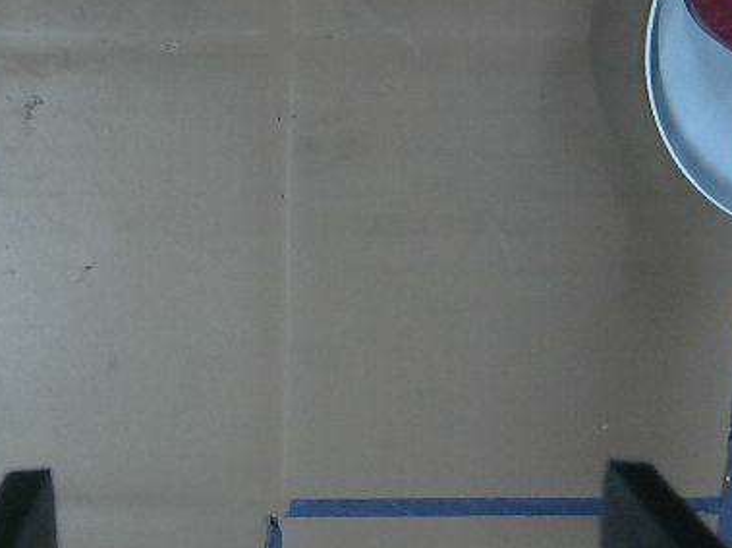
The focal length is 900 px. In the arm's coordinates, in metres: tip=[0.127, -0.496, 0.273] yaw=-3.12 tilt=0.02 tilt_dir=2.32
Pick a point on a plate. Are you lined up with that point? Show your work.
Plate: pixel (705, 87)
Where the gripper would land: (278, 219)
Gap right in the picture: about 0.197 m
Gap up in the picture: about 0.060 m
Picture right, in the arm's axes = (cos(yaw), sin(yaw)) = (cos(-3.12), sin(-3.12)) = (-1.000, -0.022)
Picture up, in the arm's axes = (-sin(yaw), cos(yaw)) = (0.022, -1.000)
Move = gap right * picture right + gap up * picture up = 0.197 * (-1.000, -0.022) + 0.060 * (0.022, -1.000) = (-0.196, -0.064) m
New position = tip + move = (0.127, -0.496) + (-0.196, -0.064) = (-0.069, -0.560) m
Length of the move = sqrt((-0.196)^2 + (-0.064)^2) = 0.206 m
Lined up (within 0.02 m)? 0.206 >= 0.02, so no
